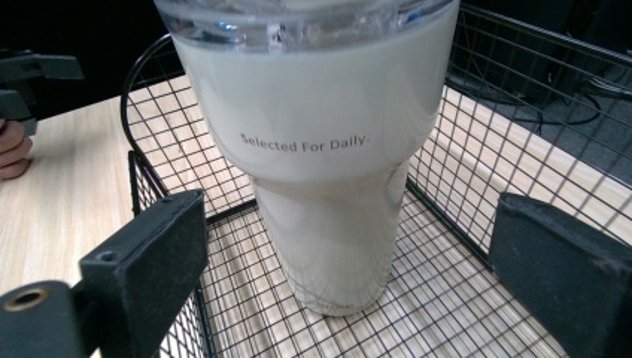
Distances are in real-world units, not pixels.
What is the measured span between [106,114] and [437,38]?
499 millimetres

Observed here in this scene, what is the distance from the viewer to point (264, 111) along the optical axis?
94 mm

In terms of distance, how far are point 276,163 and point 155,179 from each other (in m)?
0.173

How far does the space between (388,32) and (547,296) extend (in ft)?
0.241

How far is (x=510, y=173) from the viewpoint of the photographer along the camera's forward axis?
30.4 centimetres

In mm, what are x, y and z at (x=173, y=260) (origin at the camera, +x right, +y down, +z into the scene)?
(-32, 18, 72)

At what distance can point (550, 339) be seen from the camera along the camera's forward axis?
205mm

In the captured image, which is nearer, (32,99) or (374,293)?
(374,293)

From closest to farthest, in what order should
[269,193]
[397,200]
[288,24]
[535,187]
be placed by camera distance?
[288,24] → [269,193] → [397,200] → [535,187]

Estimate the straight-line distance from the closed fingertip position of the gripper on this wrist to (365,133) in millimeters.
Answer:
25

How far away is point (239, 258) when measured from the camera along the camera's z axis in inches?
10.56

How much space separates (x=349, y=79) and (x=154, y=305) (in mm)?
70

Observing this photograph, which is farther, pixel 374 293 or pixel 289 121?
pixel 374 293

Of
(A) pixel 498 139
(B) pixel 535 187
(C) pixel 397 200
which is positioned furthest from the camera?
(A) pixel 498 139

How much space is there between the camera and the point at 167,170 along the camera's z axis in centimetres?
35.9

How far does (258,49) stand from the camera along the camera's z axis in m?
0.082

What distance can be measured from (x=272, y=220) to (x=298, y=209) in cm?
2.9

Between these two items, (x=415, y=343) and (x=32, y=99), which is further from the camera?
(x=32, y=99)

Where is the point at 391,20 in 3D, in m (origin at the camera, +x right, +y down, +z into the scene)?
(0.019, -0.039, 0.080)

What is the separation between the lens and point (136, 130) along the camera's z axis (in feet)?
1.382

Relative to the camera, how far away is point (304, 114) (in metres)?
0.092

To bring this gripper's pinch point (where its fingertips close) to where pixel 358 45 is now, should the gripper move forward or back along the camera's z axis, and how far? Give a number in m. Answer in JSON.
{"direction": "back", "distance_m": 0.032}

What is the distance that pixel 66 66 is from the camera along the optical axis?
0.356m

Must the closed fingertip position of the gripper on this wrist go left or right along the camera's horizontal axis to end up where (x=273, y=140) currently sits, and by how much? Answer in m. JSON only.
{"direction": "left", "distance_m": 0.022}

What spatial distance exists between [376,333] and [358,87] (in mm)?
183

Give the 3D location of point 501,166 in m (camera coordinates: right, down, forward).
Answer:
(0.181, -0.012, 0.314)

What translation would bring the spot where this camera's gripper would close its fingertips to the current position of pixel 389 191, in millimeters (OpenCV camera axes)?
(24, -1, 30)
